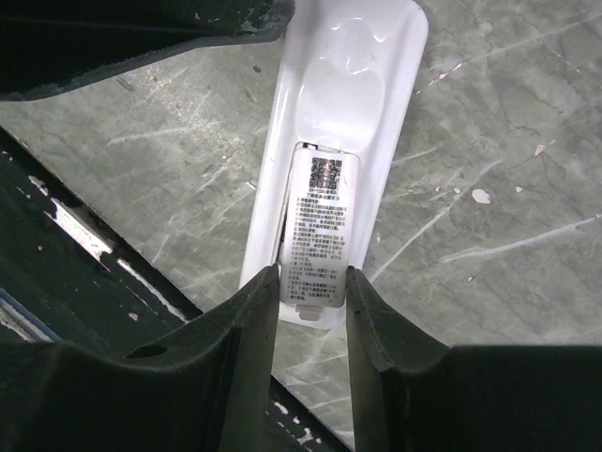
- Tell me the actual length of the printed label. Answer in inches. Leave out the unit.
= 2
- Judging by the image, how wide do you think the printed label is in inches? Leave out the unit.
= 1
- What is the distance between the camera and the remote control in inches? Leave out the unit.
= 6
